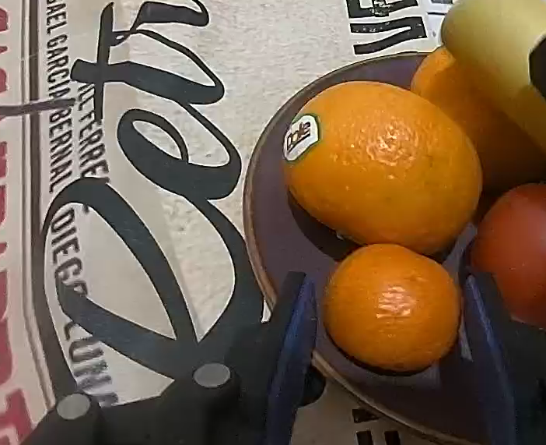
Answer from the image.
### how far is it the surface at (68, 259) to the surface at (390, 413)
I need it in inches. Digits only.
4.8

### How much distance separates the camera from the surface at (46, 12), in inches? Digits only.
9.7

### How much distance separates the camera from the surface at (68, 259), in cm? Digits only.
16.8

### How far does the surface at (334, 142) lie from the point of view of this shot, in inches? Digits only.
5.0

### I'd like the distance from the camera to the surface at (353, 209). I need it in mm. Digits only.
129

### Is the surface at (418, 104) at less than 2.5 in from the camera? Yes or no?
no

